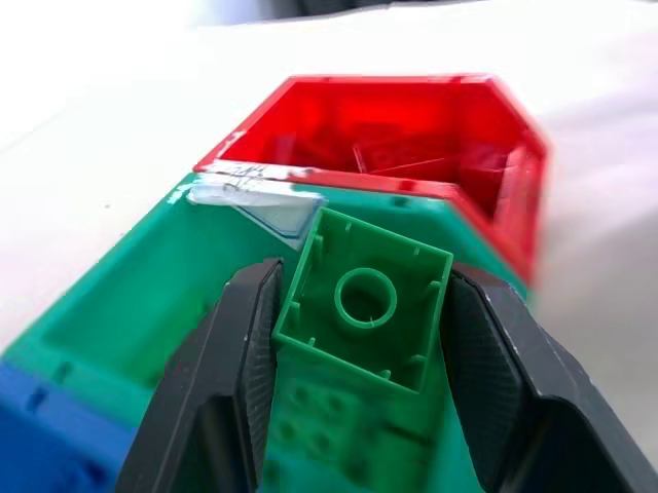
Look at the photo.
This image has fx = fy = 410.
Not the length, the width: how wide is the small green block at (362, 310)? Answer: Around 3.2 centimetres
